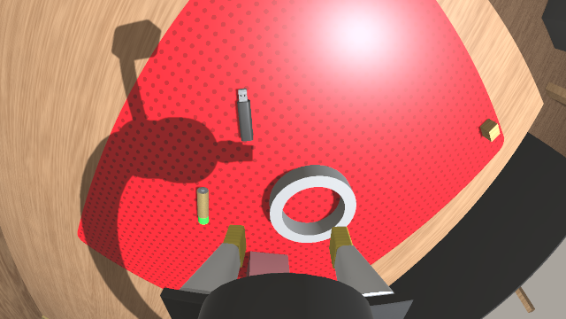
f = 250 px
Where along the depth axis is point (541, 89), counting from the camera? Roughly is fine. Tell me briefly. Answer: The depth is 0.98 m.
Find the distance between the block at (490, 129) and the camera. Roughly is fine. Tell me briefly. Answer: Looks like 0.26 m.
What distance separates point (135, 248) from point (287, 120)? Roughly is fine. Tell me briefly. Answer: 0.32 m or so.
Of the battery at (202, 205) and the plug at (245, 116), which is a longer way from the camera? Tell me briefly. Answer: The battery, I'd say.
what is distance between the battery at (202, 205) and the block at (490, 129)
Roughly is fine. Tell me briefly. Answer: roughly 0.39 m
Give me the direct distance from the plug at (245, 116) to point (479, 62). Roughly is fine. Tell me briefly. Answer: The distance is about 0.30 m.
What's the camera's distance to point (135, 248)? Roughly is fine. Tell me briefly. Answer: It's roughly 0.34 m from the lens.
